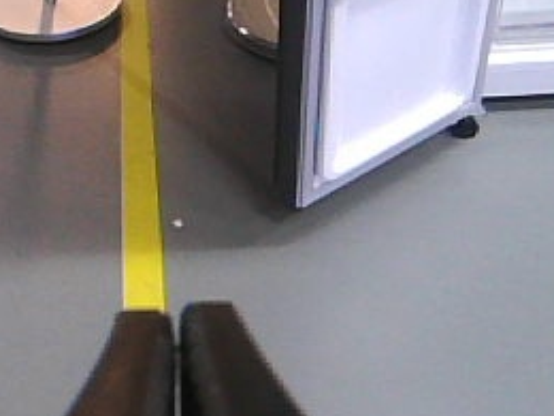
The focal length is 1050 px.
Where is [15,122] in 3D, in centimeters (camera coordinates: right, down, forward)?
(-42.3, -13.6, 167.4)

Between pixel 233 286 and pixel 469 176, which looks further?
pixel 469 176

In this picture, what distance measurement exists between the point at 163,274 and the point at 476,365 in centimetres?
41.1

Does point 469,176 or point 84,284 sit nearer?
point 84,284

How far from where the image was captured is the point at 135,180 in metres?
1.564

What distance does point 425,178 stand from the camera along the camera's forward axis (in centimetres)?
158.2

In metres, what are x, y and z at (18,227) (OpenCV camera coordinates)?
(-0.367, 0.029, 1.477)

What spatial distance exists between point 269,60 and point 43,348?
0.735 meters

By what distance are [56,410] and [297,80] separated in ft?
1.613

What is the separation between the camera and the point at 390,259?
1448 millimetres

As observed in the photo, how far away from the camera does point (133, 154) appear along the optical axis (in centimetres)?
161.2

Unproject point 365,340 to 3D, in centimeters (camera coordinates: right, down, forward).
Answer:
(10.6, 16.1, 133.2)

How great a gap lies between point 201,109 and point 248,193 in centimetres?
22.7

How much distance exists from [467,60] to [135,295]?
589mm

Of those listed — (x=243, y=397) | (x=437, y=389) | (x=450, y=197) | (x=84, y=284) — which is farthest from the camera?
(x=450, y=197)

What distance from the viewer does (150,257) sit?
1.435m

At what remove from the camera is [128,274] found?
140.8cm

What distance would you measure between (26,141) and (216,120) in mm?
305

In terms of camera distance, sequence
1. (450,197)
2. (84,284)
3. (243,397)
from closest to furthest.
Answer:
(243,397), (84,284), (450,197)

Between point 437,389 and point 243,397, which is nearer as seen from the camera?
point 243,397

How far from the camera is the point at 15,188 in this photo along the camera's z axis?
5.071ft

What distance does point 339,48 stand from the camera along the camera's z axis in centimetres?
130.2

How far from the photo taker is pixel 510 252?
146.0 centimetres
